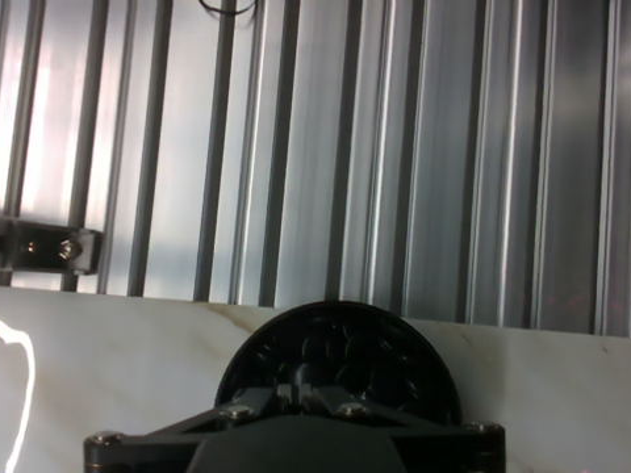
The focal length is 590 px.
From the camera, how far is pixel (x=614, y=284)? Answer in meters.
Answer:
0.367
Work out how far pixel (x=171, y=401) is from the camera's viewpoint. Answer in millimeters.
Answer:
355
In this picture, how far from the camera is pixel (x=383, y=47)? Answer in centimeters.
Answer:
37.5
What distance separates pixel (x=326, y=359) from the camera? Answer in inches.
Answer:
12.6
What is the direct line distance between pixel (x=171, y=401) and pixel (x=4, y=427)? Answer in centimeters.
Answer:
10.0
